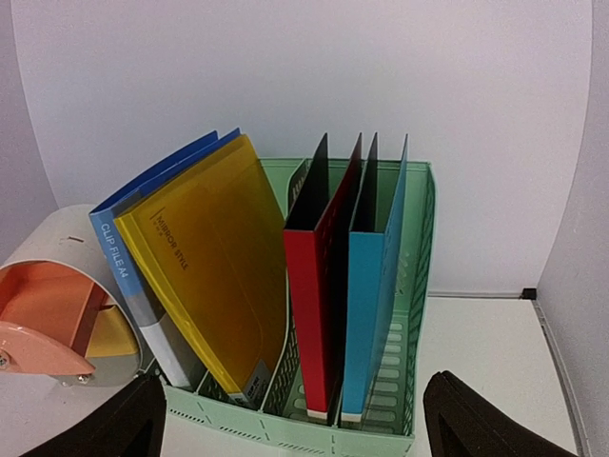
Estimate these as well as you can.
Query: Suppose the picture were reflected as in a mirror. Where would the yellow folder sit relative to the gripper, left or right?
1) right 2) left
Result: 1
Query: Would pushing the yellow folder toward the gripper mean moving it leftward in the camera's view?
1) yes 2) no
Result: 2
